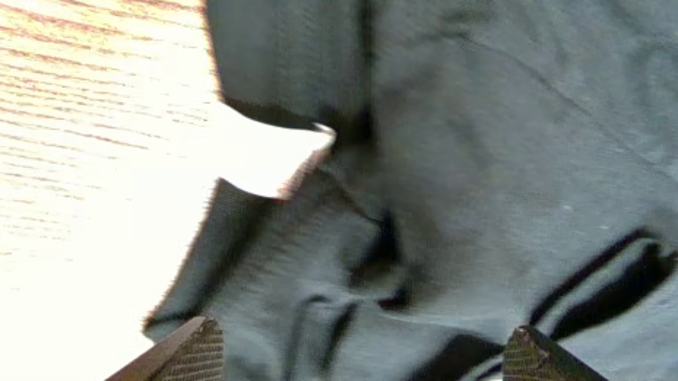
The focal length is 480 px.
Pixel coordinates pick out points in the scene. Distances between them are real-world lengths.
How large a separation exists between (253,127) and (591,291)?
143 mm

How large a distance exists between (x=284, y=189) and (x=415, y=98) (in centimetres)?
5.2

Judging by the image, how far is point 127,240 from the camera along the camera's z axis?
16.6 cm

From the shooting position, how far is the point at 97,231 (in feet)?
0.54

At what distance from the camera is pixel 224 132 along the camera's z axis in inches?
5.77

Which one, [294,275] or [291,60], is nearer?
[291,60]

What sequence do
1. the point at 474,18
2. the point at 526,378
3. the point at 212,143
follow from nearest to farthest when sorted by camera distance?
the point at 526,378
the point at 474,18
the point at 212,143

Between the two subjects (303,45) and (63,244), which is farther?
(63,244)

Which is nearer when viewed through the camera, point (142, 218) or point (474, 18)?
point (474, 18)

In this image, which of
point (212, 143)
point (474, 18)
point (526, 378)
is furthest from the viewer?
point (212, 143)

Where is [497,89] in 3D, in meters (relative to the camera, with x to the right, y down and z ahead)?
(0.047, -0.030, 0.138)

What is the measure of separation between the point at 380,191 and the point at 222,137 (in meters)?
0.05

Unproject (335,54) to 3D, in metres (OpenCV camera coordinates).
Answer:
(-0.001, -0.039, 0.135)

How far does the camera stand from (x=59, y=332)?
0.617ft

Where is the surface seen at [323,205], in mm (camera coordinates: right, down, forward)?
(-5, 5, 157)

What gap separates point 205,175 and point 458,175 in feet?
0.27

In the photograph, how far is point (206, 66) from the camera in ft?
0.44

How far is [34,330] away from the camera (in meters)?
0.19

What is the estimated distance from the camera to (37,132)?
14.1 cm

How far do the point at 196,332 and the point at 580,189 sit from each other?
13.4cm

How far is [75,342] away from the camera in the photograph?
192 millimetres

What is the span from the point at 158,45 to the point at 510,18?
97 millimetres

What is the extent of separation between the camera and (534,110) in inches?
5.64
